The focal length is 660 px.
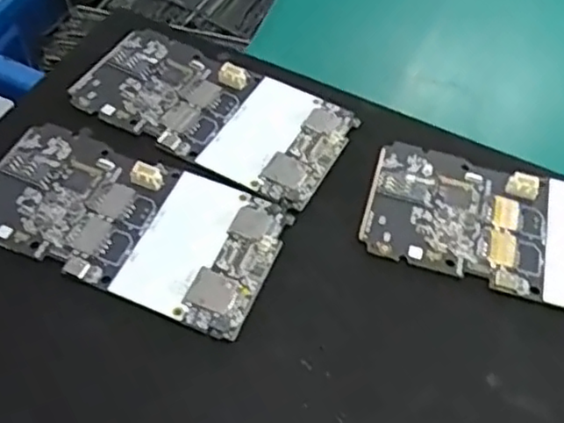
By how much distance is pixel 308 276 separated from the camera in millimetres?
272

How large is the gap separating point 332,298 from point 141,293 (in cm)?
7.6

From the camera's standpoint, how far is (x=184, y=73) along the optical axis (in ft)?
1.100

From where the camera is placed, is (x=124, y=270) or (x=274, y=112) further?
(x=274, y=112)

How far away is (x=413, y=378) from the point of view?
25.3cm

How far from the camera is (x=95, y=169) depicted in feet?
0.963

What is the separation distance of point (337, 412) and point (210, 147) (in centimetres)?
13.2

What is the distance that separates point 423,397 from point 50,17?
588mm

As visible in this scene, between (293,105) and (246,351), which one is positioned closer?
(246,351)

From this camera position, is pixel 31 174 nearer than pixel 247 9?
Yes

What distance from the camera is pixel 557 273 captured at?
0.282 meters

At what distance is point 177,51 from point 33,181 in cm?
10.8

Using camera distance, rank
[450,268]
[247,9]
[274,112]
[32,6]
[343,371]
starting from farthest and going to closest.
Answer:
[247,9] > [32,6] > [274,112] > [450,268] > [343,371]

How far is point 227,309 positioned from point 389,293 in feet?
0.220

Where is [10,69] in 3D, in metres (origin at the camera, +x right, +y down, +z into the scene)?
(-0.245, -0.128, 0.588)

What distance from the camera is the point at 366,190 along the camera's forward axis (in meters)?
0.300

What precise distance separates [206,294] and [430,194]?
0.112 m

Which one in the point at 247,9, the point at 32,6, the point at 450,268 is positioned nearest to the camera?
the point at 450,268

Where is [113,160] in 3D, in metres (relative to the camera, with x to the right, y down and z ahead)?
(-0.077, -0.023, 0.299)

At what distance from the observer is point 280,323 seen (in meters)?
0.260

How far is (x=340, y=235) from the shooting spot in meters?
0.286

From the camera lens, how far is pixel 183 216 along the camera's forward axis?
284 mm

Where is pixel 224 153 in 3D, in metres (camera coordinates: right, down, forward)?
(-0.026, -0.027, 0.304)
